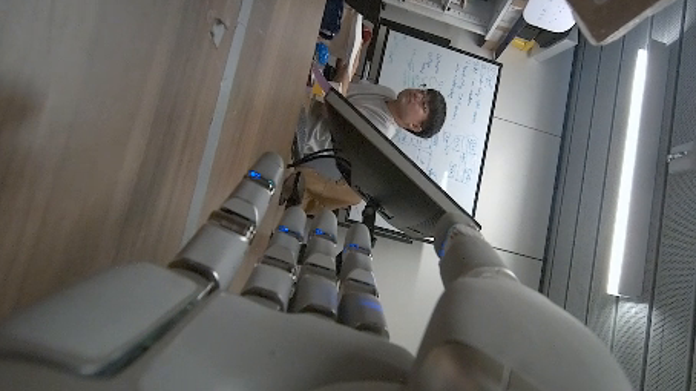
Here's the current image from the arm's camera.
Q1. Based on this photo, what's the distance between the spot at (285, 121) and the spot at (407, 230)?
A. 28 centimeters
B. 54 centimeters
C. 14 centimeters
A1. B

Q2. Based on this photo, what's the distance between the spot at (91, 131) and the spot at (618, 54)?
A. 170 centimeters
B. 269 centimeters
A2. B

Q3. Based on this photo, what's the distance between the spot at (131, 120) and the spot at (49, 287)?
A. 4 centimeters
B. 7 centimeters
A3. B

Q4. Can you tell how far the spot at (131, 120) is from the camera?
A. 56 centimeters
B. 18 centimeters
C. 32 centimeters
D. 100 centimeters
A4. B

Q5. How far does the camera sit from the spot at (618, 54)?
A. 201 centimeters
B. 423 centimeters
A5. A

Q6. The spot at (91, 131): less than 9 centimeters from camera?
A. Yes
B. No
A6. B

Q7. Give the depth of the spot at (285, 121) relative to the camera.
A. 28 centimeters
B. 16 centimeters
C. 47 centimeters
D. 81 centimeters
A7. C

